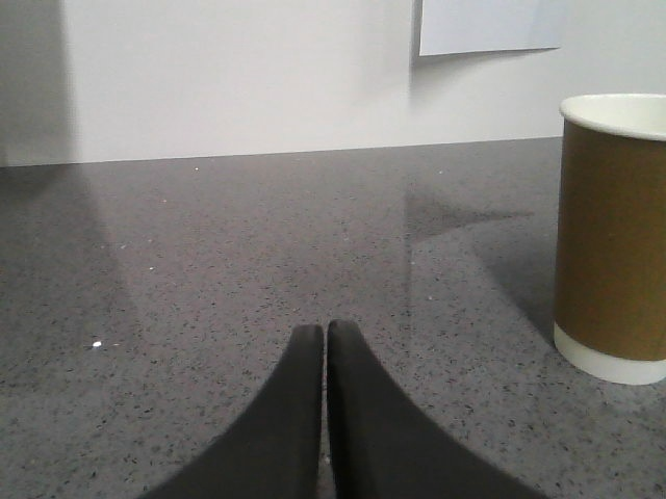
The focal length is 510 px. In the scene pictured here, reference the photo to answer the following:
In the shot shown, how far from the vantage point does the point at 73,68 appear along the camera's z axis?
0.605 metres

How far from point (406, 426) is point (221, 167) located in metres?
0.556

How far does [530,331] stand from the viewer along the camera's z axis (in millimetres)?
290

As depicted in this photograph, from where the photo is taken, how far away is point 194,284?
0.351 metres

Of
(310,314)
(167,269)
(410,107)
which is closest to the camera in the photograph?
(310,314)

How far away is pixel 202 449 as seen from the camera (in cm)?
22.3

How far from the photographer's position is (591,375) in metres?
0.254

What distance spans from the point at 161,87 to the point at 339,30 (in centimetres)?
22.3

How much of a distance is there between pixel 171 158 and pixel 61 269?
0.984ft

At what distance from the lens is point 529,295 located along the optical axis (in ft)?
1.063

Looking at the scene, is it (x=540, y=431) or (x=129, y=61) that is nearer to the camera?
(x=540, y=431)

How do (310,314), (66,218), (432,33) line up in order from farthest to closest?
(432,33), (66,218), (310,314)

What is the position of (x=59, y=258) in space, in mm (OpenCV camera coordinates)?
(-199, 26, 398)

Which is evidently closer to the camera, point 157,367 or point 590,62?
point 157,367

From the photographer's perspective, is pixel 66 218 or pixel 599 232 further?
pixel 66 218

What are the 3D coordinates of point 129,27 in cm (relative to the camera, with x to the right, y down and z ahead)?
(-21.7, -22.5, 59.1)

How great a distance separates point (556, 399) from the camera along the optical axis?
0.790ft

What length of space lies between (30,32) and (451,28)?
0.475 m

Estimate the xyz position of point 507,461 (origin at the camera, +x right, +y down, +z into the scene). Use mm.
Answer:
(76, 96, 211)

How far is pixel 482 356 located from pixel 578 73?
0.515 metres

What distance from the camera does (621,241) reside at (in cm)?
23.2

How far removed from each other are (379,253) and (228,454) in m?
0.322

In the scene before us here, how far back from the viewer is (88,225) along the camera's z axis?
45.8cm
